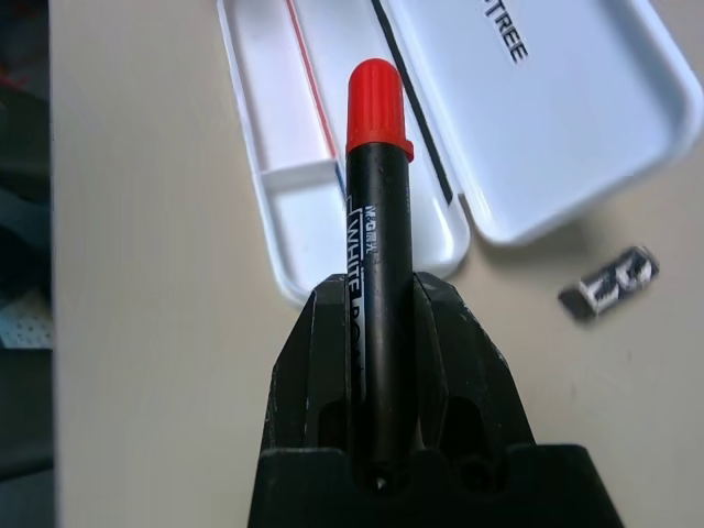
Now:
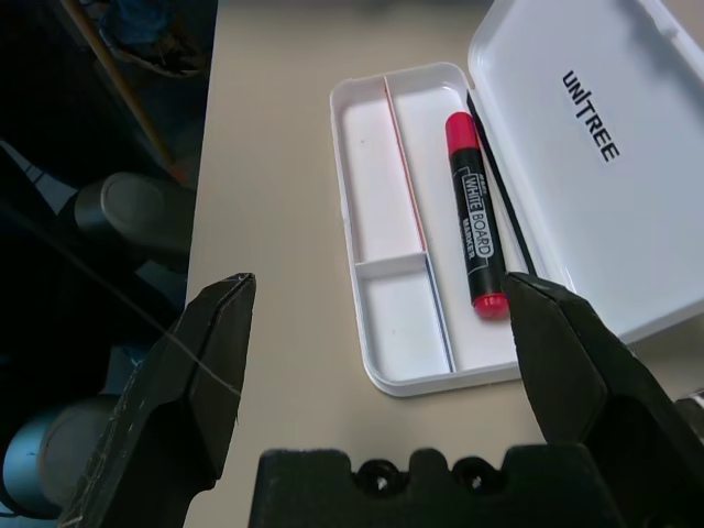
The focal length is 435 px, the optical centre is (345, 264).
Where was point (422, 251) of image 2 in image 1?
[332, 158]
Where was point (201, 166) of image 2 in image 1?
[54, 56]
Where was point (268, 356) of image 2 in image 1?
[166, 278]
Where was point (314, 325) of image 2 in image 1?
[216, 240]
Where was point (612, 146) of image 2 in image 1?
[520, 47]
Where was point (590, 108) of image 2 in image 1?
[500, 5]
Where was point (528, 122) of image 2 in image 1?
[436, 22]
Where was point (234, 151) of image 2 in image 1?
[98, 39]
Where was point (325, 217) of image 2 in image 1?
[220, 121]
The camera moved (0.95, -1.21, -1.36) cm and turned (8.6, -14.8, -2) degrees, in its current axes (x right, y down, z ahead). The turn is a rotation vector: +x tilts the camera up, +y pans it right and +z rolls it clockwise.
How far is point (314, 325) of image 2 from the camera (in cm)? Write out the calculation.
Same point in image 1: (216, 240)
Lens distortion: small
With the camera's turn undone = (216, 240) rotated by (-8.6, 14.8, 2) degrees = (332, 303)
Parallax in y = 303 - 325 = -22 px
Pixels from centre = 303 - 264 = 39 px
Depth = (focal length × move down - pixels from centre × move ahead) / parallax = (435 × (-1.21) - 39 × (-1.36)) / (-22) = (-526.35 - (-53.04)) / (-22) = -473.31 / (-22) = 21.5 cm
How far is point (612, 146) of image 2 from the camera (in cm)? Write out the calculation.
Same point in image 1: (520, 47)
Lens distortion: small
With the camera's turn undone = (520, 47) rotated by (-8.6, 14.8, 2) degrees = (659, 106)
Parallax in x = 659 - 612 = 47 px
Pixels from centre = 659 - 345 = 314 px
Depth = (focal length × move right - pixels from centre × move ahead) / parallax = (435 × 0.95 - 314 × (-1.36)) / 47 = (413.25 - (-427.04)) / 47 = 840.29 / 47 = 17.9 cm
